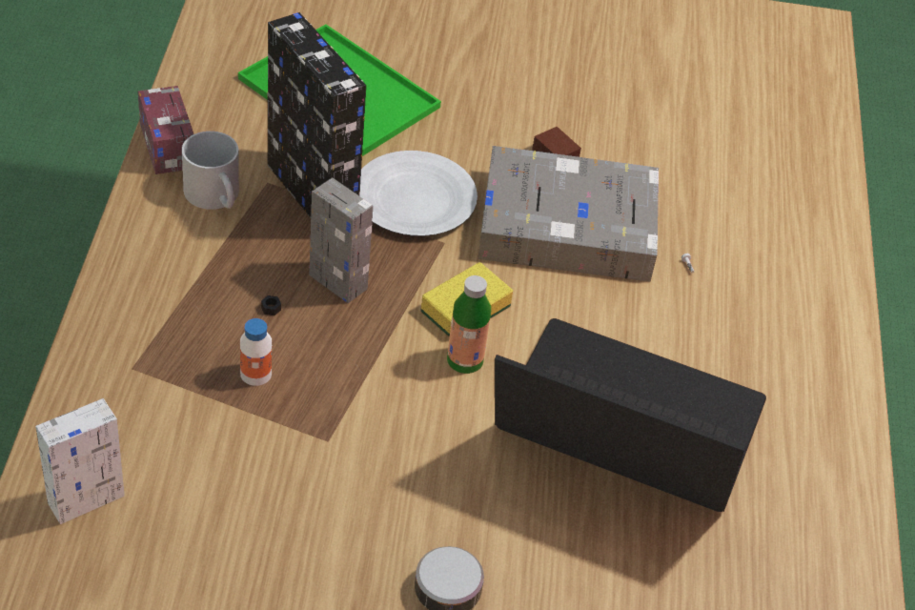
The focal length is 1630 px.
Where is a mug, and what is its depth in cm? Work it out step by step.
Location: (211, 170)
Endpoints: (210, 131), (210, 209)
Size in the image = 209 − 131 = 78 px
Real size ≈ 12.0 cm
Distance from the camera = focal length × real size ÷ size in the image = 1630 × 12.0 ÷ 78 = 250.8 cm
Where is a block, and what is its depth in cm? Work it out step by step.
Location: (556, 143)
Endpoints: (533, 137), (576, 143)
Size in the image = √((576 − 533)² + (143 − 137)²) = 43 px
Real size ≈ 6.9 cm
Distance from the camera = focal length × real size ÷ size in the image = 1630 × 6.9 ÷ 43 = 261.6 cm
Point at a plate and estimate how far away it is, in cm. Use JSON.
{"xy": [417, 193], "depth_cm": 253.6}
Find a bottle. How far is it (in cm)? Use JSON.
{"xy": [255, 353], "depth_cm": 219.7}
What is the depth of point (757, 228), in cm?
255.6
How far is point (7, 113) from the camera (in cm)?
392.4
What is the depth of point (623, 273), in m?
2.444
